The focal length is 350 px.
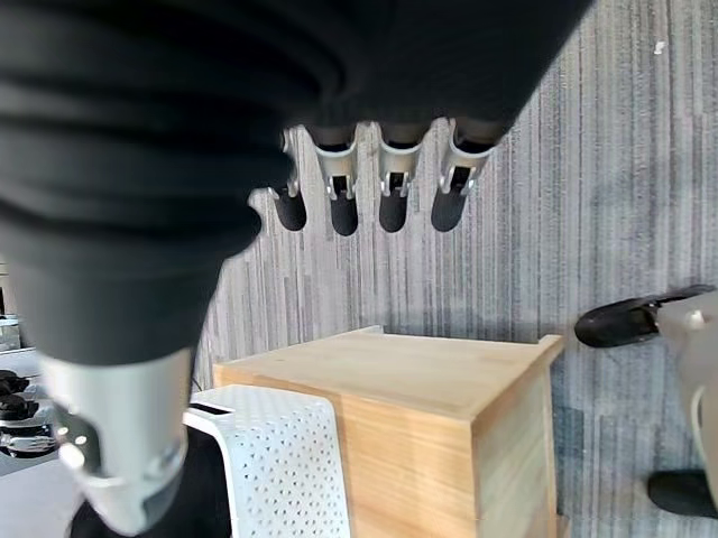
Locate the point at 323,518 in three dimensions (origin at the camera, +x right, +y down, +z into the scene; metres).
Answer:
(-0.017, 0.213, 0.326)

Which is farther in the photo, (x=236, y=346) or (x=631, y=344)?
(x=236, y=346)

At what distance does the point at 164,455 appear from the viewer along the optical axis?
0.083 metres

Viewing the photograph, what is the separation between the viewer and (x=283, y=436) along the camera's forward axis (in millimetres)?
300

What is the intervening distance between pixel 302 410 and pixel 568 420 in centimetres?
50.9

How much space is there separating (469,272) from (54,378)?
67.9 centimetres

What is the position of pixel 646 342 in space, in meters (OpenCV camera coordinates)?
(0.454, 0.084, 0.528)

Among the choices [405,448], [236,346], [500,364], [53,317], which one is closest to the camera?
[53,317]

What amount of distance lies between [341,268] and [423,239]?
22.5 cm

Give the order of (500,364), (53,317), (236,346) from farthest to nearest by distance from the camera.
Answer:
(236,346), (500,364), (53,317)

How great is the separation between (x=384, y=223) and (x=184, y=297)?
0.467 feet

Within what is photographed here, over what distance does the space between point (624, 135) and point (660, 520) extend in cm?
59.1

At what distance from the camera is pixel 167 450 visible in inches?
3.29

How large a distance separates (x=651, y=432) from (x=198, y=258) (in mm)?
722

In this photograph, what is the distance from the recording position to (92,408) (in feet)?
0.226

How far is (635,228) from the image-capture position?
0.533m

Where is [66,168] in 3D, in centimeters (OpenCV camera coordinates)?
(-3.8, -1.6, 4.9)

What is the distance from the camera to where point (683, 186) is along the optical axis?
499mm

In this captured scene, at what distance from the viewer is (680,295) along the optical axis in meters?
0.503

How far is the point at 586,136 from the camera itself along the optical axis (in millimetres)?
561

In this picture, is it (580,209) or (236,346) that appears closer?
(580,209)

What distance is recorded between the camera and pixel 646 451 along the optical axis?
540 mm

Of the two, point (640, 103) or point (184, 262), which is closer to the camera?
point (184, 262)
